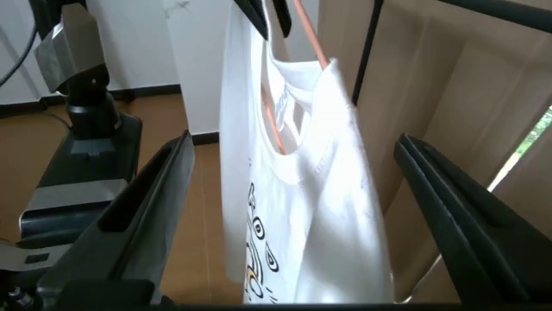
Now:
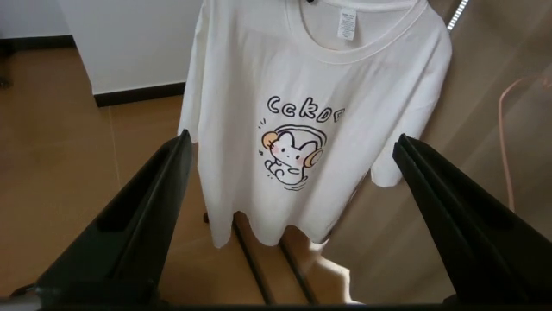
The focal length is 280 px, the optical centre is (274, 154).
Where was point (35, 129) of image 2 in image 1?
[144, 161]
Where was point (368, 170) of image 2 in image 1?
hidden
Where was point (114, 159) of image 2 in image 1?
[201, 193]
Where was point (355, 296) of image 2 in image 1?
out of view
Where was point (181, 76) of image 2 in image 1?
hidden
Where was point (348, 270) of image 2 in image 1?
out of view
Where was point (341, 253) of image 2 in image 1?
out of view
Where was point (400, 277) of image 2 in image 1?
out of view
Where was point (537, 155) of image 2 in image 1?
out of view
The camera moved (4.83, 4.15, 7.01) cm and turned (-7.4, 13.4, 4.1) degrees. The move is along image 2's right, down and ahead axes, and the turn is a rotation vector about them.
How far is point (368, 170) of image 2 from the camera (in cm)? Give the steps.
Same point in image 1: hidden, so can't triangulate
Estimated depth ≈ 73.5 cm
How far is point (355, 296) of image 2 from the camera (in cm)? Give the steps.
Same point in image 1: out of view, so can't triangulate
Estimated depth ≈ 116.3 cm
